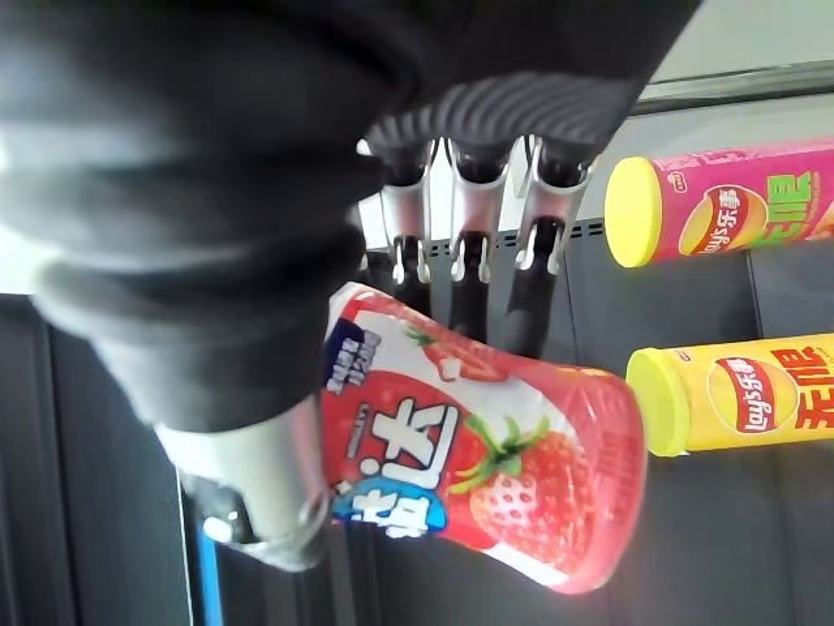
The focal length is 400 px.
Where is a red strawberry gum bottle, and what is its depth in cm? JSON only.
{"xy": [464, 442], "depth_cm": 9.6}
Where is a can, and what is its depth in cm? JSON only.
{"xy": [739, 198], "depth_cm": 24.3}
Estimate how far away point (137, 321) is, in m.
0.05
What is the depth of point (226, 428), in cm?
6.6
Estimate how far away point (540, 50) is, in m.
0.06
